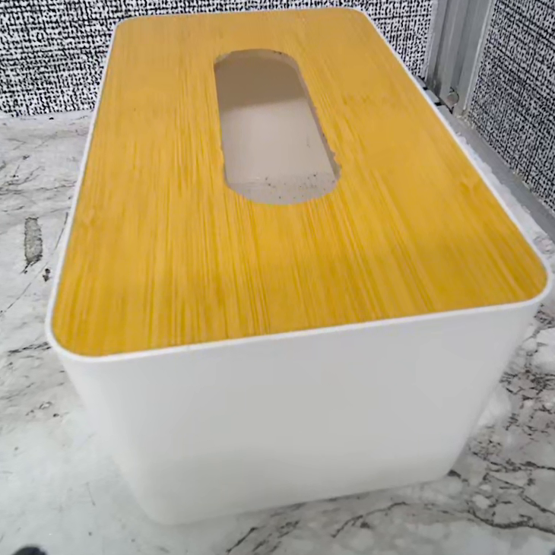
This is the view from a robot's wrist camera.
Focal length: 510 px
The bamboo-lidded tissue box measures 12.8 cm across.
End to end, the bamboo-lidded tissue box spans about 21.5 cm.
